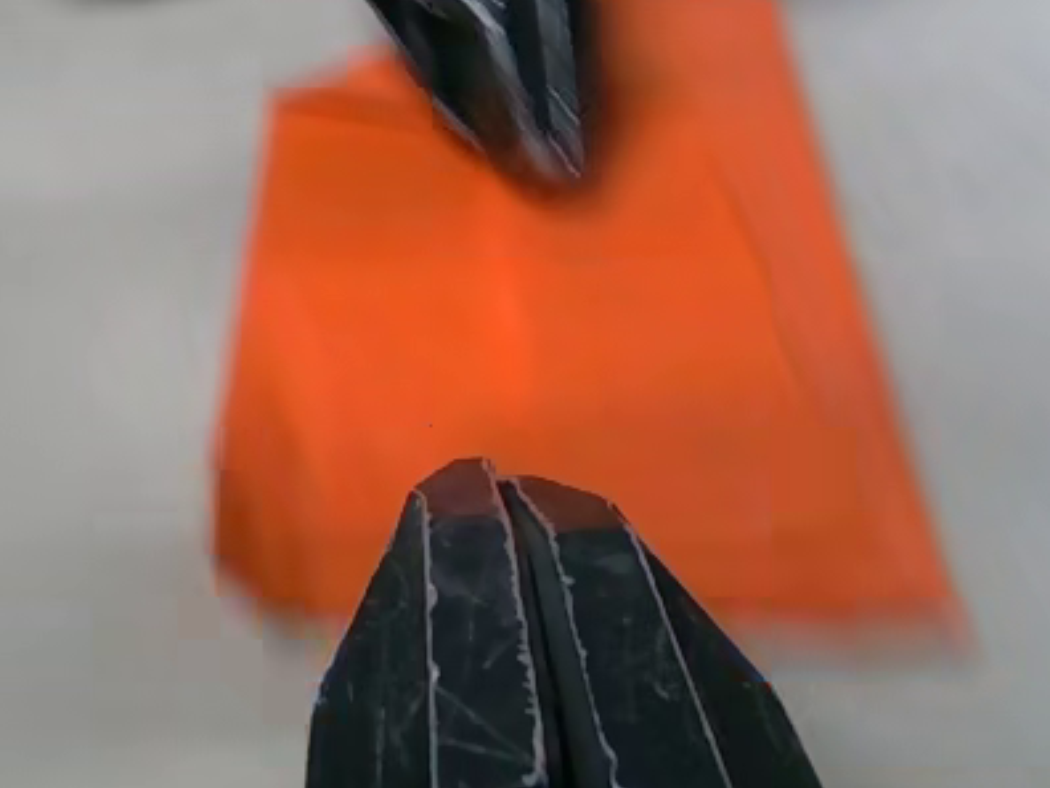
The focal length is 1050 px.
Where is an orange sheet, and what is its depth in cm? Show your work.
Position in the image: (648, 343)
Endpoints: (221, 421), (839, 239)
Size in pixels = √((839 − 221)² + (421 − 239)²) = 644 px
Physical size ≈ 7.0 cm
Depth = focal length × physical size ÷ size in pixels = 1050 × 7.0 ÷ 644 = 11.4 cm
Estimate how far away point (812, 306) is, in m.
0.112
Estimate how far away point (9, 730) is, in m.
0.085
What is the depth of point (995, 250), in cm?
11.3
